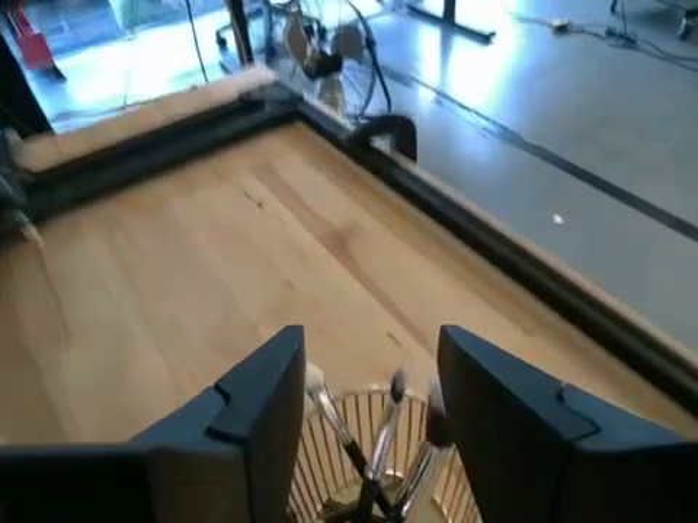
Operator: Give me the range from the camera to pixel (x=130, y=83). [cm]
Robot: 260.5 cm.
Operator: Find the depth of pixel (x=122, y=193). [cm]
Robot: 48.5 cm.
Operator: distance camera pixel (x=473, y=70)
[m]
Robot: 2.554 m.
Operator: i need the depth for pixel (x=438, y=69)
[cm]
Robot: 257.8 cm.
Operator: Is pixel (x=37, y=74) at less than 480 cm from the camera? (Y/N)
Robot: Y.
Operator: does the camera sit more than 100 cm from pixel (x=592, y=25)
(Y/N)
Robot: Y.
